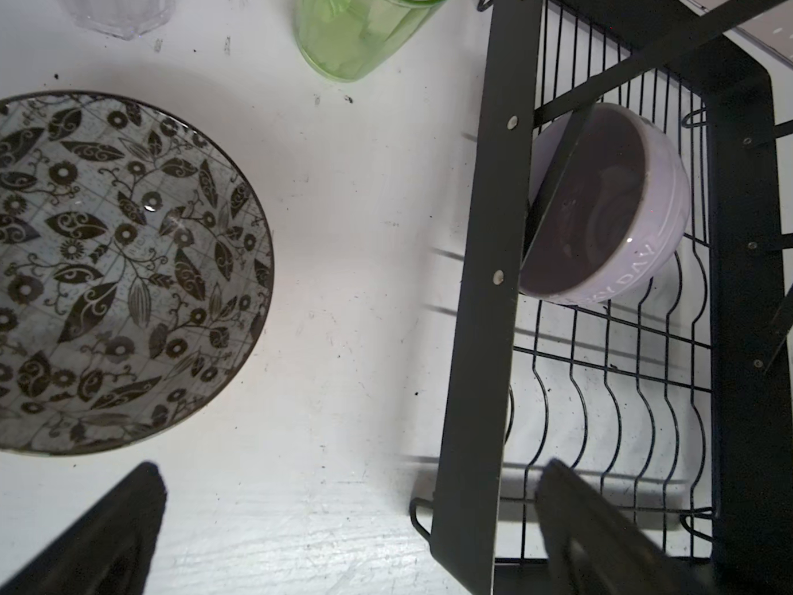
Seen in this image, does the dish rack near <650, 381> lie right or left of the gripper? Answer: Right
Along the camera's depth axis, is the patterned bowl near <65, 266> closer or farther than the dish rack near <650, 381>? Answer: Closer
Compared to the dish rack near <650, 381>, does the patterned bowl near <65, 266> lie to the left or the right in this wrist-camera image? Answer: Left
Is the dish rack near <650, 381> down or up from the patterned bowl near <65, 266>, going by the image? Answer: Down
